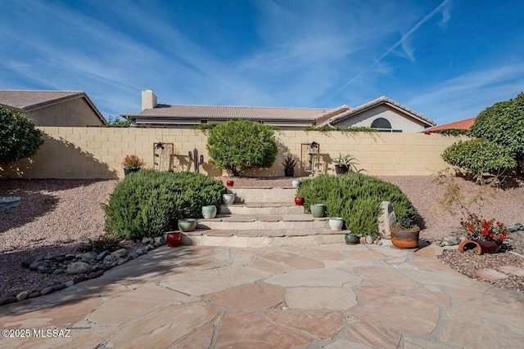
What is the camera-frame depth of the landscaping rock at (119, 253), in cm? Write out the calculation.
Edge pixels: (112, 256), (127, 250)
Real size parallel to the image plane ≈ 23.9 cm
Size in the image = √((127 - 112)² + (256 - 250)²) = 16 px
Focal length ≈ 250 px
Depth = focal length × real size / size in the image = 250 × 23.9 / 16 = 373.4 cm
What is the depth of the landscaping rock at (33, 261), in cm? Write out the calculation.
Edge pixels: (21, 265), (42, 257)
Real size parallel to the image plane ≈ 30.1 cm
Size in the image = √((42 - 21)² + (265 - 257)²) = 22 px
Depth = focal length × real size / size in the image = 250 × 30.1 / 22 = 342.0 cm
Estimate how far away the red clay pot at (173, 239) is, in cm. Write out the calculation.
Edge pixels: (165, 238), (182, 238)
Real size parallel to the image plane ≈ 27.2 cm
Size in the image = 182 - 165 = 17 px
Depth = focal length × real size / size in the image = 250 × 27.2 / 17 = 400.0 cm
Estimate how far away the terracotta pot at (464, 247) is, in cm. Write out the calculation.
Edge pixels: (458, 246), (482, 248)
Real size parallel to the image plane ≈ 37.4 cm
Size in the image = √((482 - 458)² + (248 - 246)²) = 24 px
Depth = focal length × real size / size in the image = 250 × 37.4 / 24 = 389.6 cm
